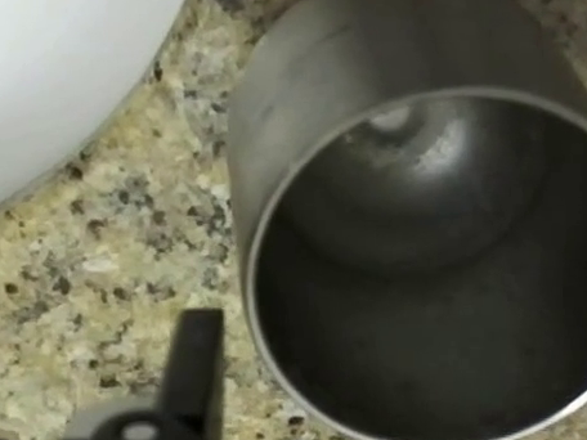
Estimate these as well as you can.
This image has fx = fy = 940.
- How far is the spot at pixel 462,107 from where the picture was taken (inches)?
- 10.4 in
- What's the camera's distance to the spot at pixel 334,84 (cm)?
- 18.3 cm
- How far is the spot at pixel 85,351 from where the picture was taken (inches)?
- 12.2 in
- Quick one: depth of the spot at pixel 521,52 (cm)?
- 18.5 cm
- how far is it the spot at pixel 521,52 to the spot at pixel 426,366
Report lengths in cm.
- 8.1 cm
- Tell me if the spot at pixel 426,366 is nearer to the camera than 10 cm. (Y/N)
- N
